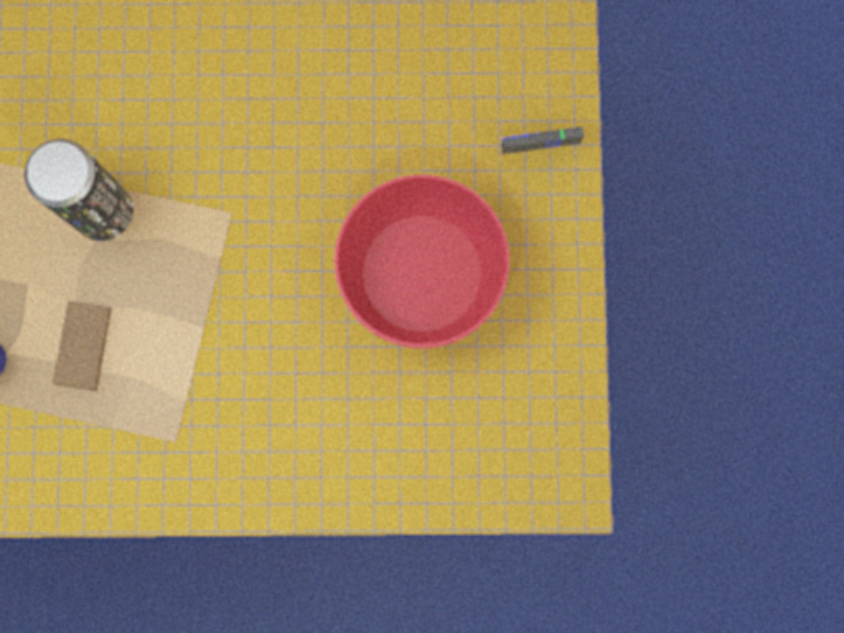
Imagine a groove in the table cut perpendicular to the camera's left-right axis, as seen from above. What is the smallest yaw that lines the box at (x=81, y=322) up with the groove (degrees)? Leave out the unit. 9
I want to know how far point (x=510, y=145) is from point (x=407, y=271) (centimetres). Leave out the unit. 14
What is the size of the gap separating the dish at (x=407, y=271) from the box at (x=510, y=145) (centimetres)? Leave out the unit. 6
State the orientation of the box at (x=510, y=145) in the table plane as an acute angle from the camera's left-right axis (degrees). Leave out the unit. 8
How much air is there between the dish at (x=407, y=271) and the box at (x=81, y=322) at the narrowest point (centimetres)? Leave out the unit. 20
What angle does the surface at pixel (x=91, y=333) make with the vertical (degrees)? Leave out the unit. 90
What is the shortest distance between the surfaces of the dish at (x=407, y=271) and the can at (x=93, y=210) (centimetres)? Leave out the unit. 18
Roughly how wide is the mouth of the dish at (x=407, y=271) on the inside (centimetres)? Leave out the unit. 14
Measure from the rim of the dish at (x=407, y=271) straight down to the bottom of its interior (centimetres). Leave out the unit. 6
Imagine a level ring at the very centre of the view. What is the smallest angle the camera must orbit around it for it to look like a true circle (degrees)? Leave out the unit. 8
